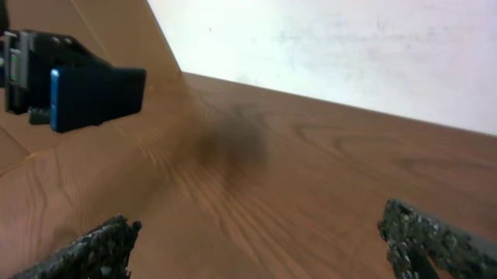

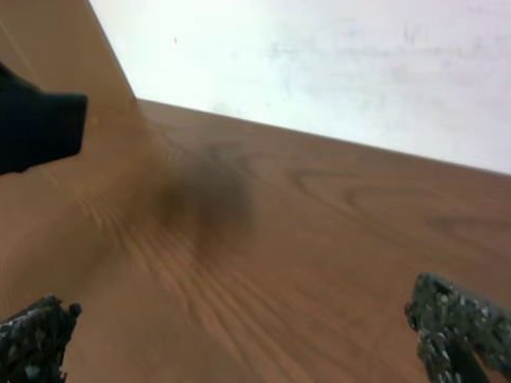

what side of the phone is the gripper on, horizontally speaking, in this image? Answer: right
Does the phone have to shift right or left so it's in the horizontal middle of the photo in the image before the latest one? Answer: right
